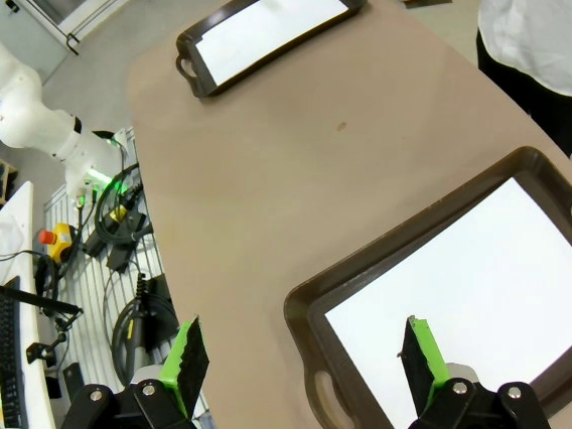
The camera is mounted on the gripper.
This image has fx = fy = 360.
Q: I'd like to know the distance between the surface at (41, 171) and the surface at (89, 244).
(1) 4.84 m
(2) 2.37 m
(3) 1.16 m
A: 2
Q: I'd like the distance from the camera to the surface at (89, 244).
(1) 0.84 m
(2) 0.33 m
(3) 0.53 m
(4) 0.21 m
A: 1
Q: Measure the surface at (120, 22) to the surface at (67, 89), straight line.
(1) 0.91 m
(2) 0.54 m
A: 1
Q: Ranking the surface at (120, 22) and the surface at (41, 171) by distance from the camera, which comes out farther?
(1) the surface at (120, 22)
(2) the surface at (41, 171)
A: 1
